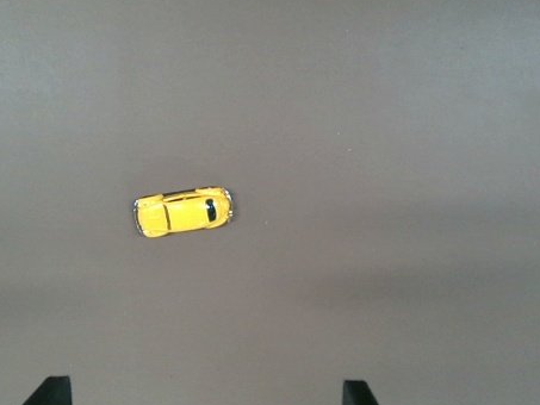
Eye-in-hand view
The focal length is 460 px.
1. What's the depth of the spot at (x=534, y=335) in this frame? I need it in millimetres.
600
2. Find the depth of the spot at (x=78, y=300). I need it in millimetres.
546
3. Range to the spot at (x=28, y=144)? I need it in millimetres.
509
